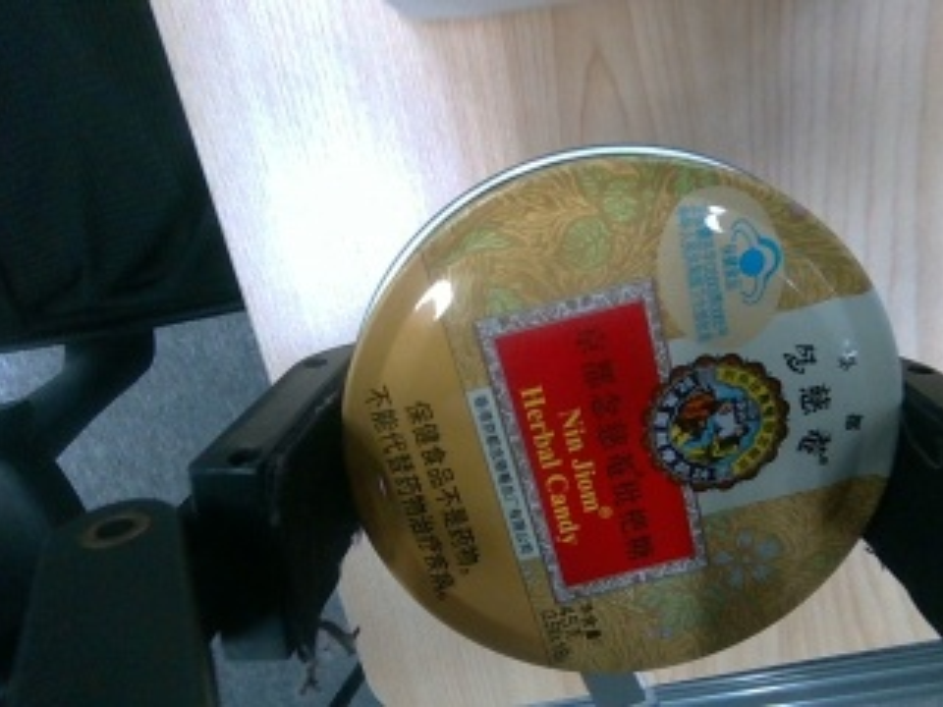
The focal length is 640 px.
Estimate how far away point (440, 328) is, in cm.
7.2
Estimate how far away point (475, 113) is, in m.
0.201
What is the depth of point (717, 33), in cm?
19.7
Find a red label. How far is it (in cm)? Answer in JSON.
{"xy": [579, 360], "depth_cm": 7.3}
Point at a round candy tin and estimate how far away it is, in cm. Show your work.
Position in the image: (626, 387)
Endpoints: (346, 409), (897, 409)
Size in the image = 897 − 346 = 551 px
Real size ≈ 6.7 cm
Distance = focal length × real size ÷ size in the image = 640 × 6.7 ÷ 551 = 7.8 cm
